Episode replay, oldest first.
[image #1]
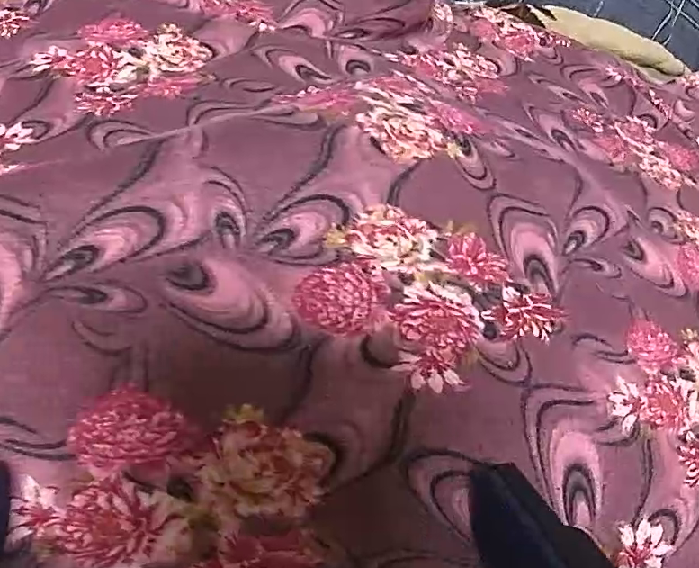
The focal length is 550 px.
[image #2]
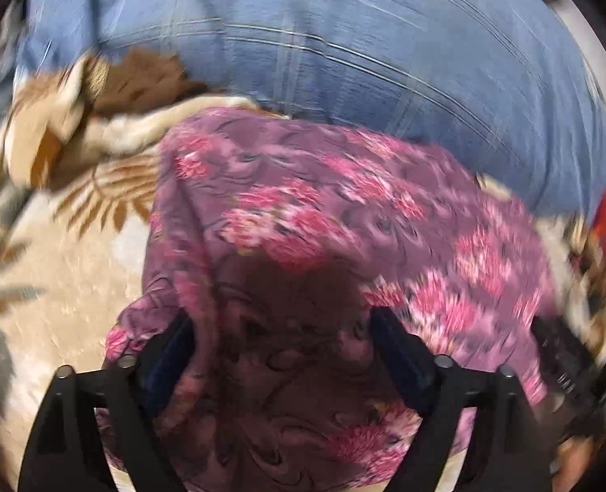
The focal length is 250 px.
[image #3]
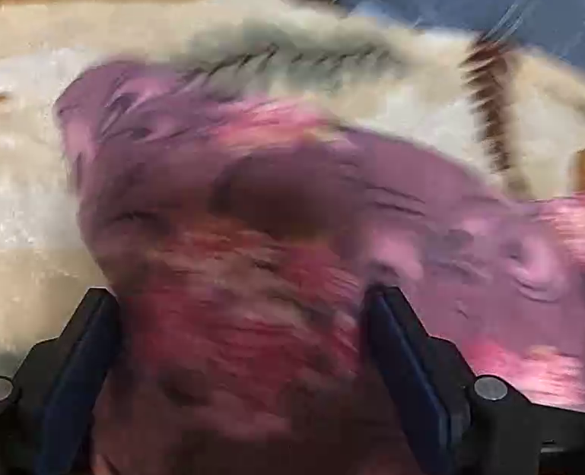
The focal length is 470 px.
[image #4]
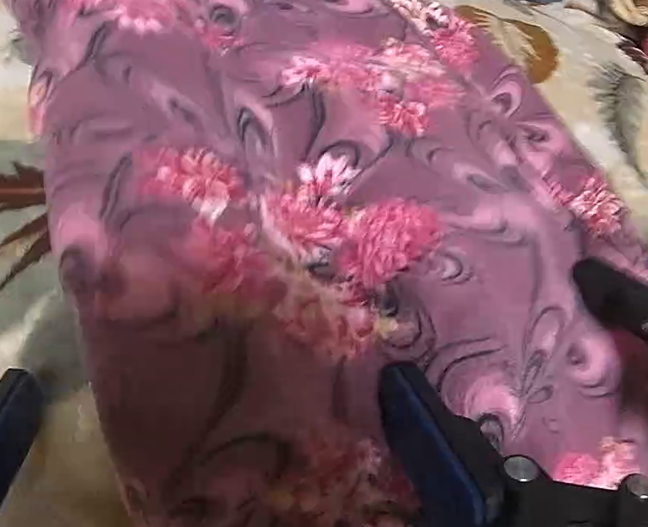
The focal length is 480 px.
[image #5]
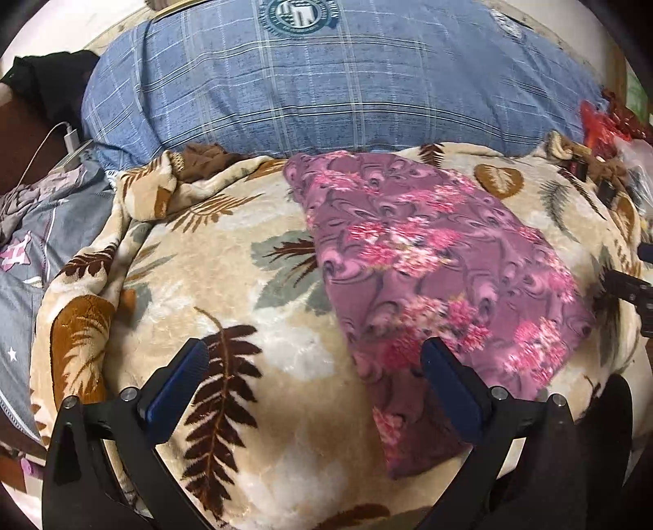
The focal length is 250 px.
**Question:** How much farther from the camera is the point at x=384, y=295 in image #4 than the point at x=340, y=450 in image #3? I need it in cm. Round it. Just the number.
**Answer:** 2

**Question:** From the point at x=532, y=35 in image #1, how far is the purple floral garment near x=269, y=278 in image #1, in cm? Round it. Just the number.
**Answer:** 24

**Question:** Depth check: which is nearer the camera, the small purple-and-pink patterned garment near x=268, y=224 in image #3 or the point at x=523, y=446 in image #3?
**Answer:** point at x=523, y=446 in image #3

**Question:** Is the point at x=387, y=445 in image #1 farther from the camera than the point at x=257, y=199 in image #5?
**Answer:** no

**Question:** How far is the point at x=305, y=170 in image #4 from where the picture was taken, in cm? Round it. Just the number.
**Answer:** 13

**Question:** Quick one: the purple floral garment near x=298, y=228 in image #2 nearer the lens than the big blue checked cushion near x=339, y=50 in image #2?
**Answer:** yes

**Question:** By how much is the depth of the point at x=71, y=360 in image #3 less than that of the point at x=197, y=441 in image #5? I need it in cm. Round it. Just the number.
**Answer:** 4

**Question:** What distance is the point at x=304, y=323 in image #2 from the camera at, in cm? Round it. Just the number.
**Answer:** 10

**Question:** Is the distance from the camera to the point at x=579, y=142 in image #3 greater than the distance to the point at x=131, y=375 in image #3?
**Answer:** yes

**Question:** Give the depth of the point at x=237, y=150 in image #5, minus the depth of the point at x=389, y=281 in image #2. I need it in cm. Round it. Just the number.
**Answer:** 28

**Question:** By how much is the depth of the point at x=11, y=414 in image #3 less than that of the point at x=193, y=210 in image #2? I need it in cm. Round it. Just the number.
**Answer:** 5

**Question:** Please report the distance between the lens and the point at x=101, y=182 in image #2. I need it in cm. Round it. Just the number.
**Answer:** 14

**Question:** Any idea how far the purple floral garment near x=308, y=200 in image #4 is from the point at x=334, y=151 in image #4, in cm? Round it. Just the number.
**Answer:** 2

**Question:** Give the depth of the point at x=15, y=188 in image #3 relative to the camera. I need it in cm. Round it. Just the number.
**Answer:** 14

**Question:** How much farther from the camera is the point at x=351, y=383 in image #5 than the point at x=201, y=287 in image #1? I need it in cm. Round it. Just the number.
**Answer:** 3

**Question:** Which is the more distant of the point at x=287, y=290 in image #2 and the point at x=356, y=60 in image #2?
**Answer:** point at x=356, y=60 in image #2

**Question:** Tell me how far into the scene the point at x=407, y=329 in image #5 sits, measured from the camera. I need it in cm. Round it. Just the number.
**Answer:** 13

